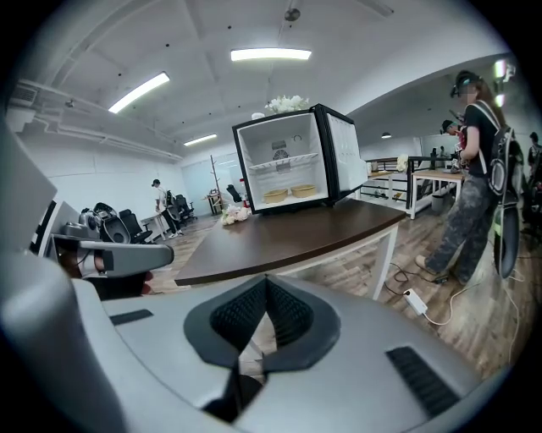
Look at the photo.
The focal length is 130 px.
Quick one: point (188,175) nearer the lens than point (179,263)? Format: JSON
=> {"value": false}
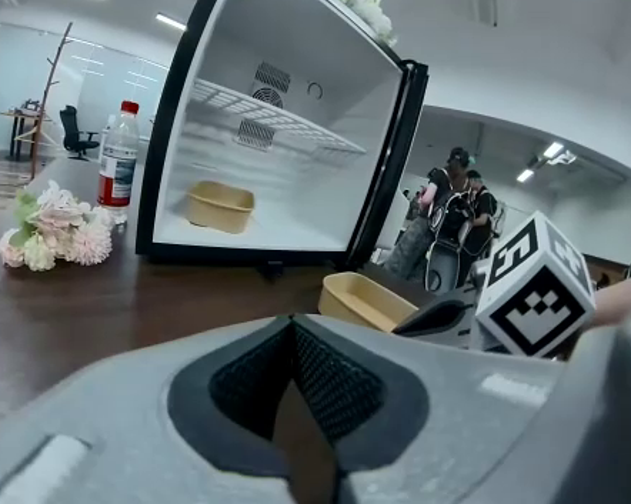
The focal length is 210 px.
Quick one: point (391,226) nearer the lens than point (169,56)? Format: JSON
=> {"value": true}
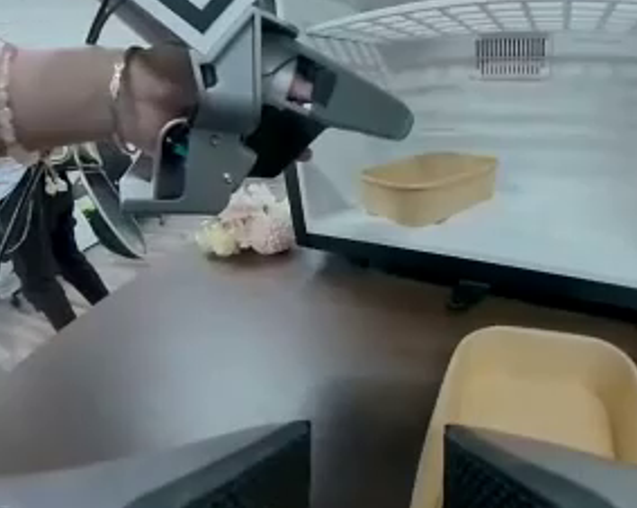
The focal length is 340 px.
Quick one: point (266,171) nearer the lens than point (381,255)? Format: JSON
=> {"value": true}
